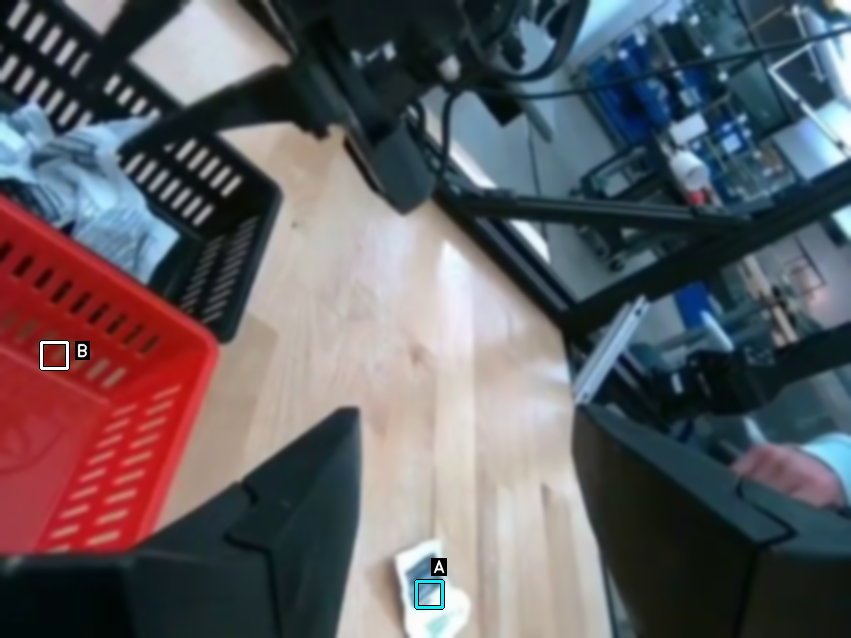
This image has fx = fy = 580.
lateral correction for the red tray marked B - Left by 5.8in
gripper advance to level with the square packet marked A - 6.1in
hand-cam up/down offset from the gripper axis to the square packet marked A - Down by 7.8in
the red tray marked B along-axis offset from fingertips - 4.1in
